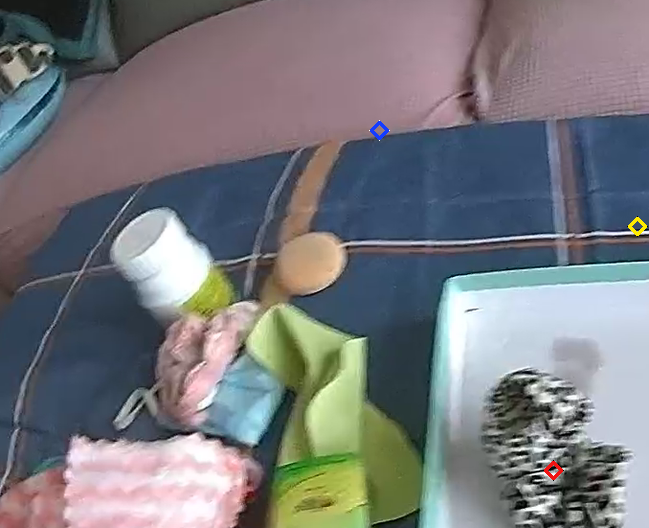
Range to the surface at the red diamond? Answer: The depth is 24.3 cm.
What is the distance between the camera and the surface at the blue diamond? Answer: Approximately 58.0 cm.
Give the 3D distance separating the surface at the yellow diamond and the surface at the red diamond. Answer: Around 19.5 cm.
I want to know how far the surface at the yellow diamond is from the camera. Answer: 35.4 cm from the camera.
